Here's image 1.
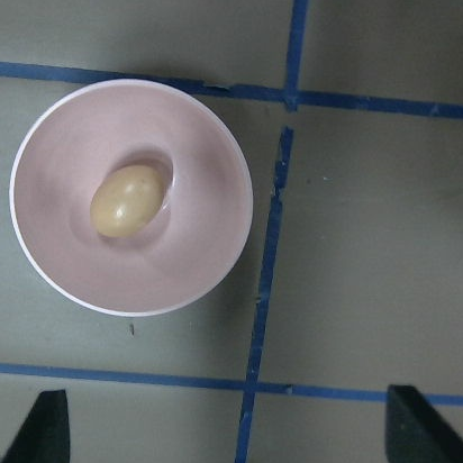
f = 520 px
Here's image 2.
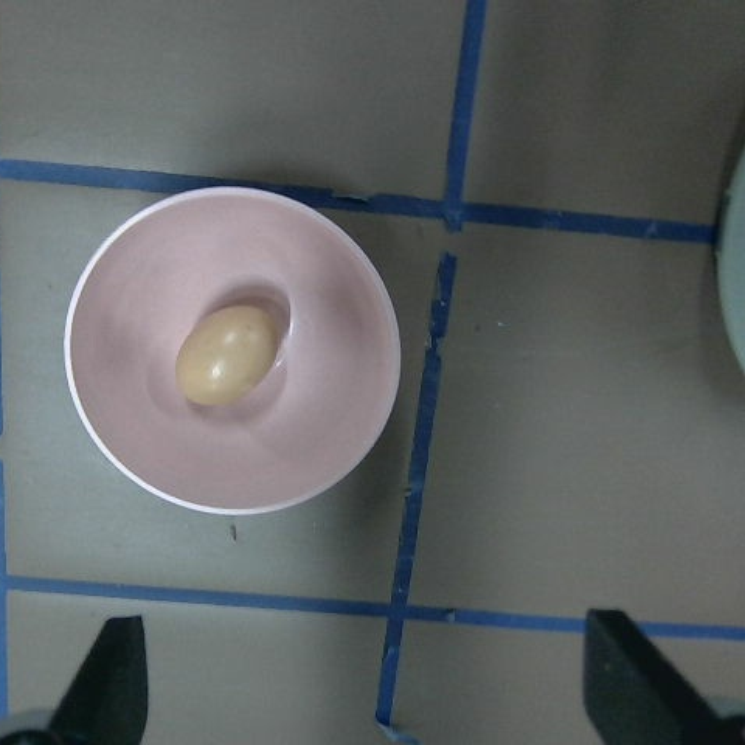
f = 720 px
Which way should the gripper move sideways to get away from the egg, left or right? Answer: right
